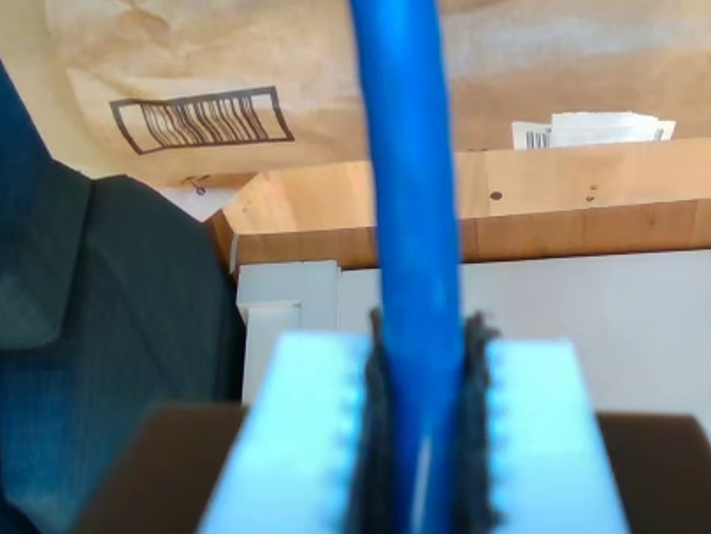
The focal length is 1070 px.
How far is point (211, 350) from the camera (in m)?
1.814
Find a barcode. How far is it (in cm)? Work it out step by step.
Location: (246, 116)
Edges: (118, 127), (281, 113)
Size in pixels = √((281 − 118)² + (127 − 113)²) = 164 px
True size ≈ 7.2 cm
Distance from the camera = focal length × true size / size in pixels = 1070 × 7.2 / 164 = 47.0 cm
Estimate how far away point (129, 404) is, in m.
1.320
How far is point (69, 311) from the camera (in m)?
1.161
